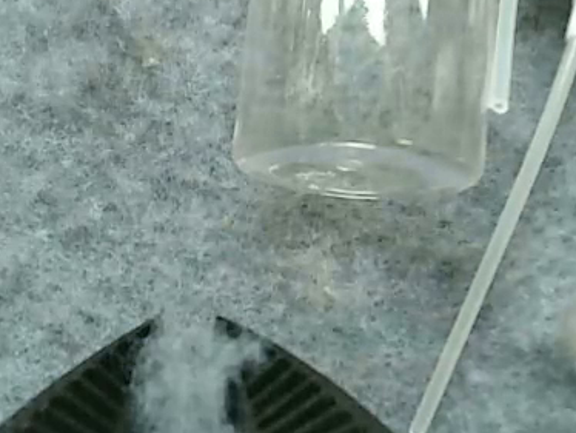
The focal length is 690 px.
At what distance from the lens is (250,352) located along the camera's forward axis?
4.83 inches

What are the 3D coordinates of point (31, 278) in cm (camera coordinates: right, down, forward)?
(-5.0, 1.2, 13.1)

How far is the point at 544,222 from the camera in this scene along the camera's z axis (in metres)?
0.143

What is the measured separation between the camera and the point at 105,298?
0.434 feet

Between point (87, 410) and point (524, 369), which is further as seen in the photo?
point (524, 369)

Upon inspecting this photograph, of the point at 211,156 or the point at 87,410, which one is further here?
the point at 211,156

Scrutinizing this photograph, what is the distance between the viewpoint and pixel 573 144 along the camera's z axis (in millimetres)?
146

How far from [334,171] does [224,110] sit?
0.030 meters

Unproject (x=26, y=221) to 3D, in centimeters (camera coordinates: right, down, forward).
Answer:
(-5.1, 0.1, 13.2)

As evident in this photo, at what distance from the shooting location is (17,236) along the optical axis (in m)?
0.132

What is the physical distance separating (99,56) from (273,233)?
5.0 cm

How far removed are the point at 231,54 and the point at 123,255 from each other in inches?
1.80

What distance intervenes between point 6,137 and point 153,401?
0.195ft

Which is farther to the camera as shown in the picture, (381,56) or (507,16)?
(507,16)

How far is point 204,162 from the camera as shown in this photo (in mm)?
137

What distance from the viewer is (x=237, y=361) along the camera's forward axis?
12.2cm

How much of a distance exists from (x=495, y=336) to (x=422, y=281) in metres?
0.017

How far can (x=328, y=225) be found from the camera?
139mm

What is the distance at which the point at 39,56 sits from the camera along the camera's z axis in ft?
0.447

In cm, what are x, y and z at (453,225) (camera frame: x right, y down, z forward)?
(3.2, 0.2, 14.1)

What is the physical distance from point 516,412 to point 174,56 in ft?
0.315
